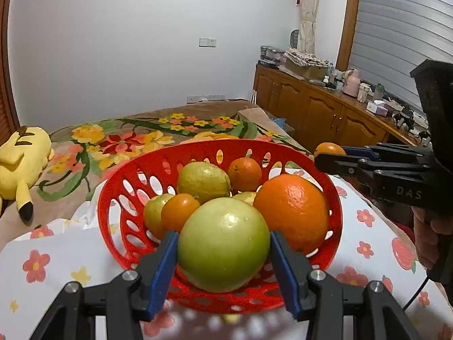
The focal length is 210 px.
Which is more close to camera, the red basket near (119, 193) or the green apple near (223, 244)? Closer: the green apple
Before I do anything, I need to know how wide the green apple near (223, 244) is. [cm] It's about 5.4 centimetres across.
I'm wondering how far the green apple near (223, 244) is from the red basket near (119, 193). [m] Around 0.152 metres.
